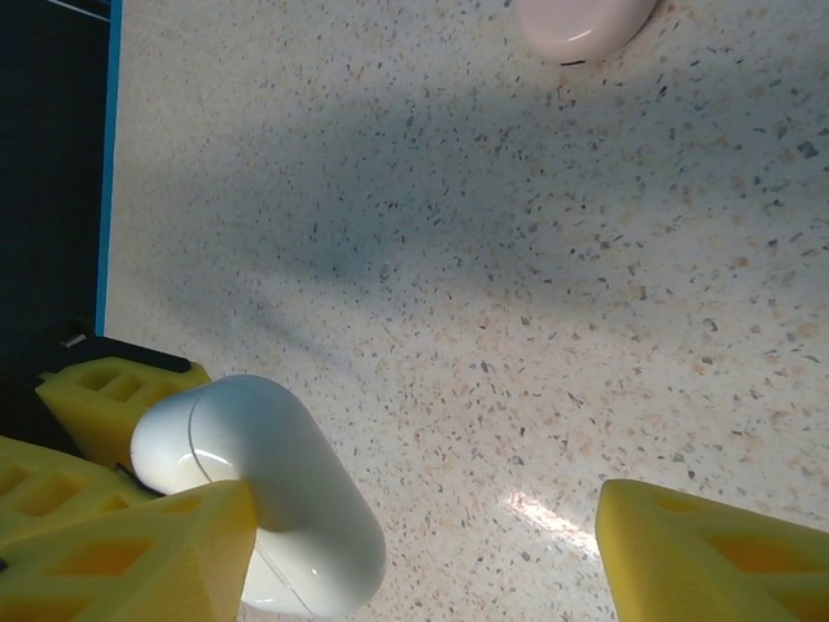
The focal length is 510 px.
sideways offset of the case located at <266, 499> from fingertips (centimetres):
left: 2.9
